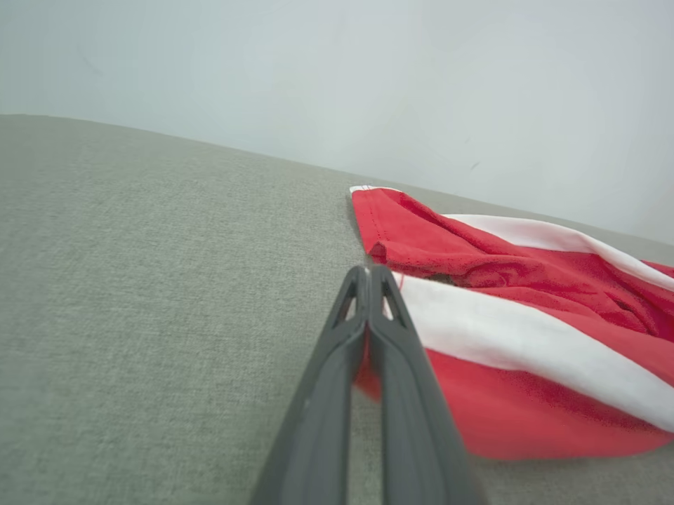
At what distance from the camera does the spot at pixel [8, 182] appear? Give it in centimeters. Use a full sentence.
The spot at pixel [8, 182] has a depth from the camera of 22.3 centimeters.
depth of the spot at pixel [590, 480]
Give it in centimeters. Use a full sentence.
The z-distance from the camera to the spot at pixel [590, 480] is 15.1 centimeters.
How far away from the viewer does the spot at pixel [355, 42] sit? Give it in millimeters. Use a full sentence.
The distance between the lens and the spot at pixel [355, 42] is 443 millimeters.
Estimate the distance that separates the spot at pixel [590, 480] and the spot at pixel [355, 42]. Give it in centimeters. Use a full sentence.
A string stretched from the spot at pixel [590, 480] to the spot at pixel [355, 42] would measure 49.4 centimeters.
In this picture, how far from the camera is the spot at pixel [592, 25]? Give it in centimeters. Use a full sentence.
The camera sees the spot at pixel [592, 25] at a depth of 44.2 centimeters.
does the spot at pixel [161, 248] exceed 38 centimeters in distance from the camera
nope
